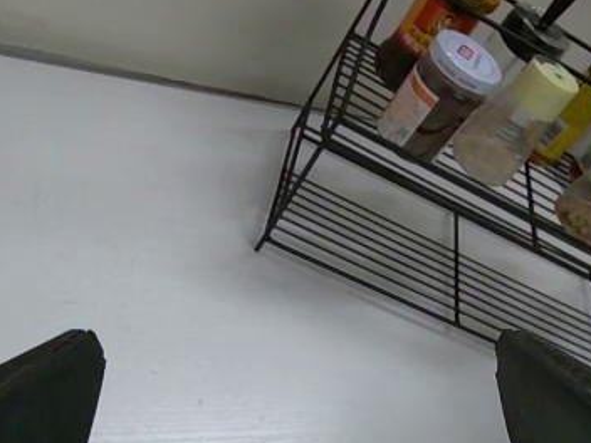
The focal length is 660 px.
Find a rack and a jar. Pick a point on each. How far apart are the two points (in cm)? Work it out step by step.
Rack: pixel (373, 244), depth ≈ 68.2 cm
Jar: pixel (455, 76), depth ≈ 48.6 cm
Difference across the image ≈ 12.5 cm
Depth difference = 68.2 - 48.6 = 19.6 cm
Straight-line distance = √(difference across the image² + depth difference²) = √(12.5² + 19.6²) = 23.2 cm
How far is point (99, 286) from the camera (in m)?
0.508
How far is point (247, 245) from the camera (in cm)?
60.2
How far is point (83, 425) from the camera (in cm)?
13.9
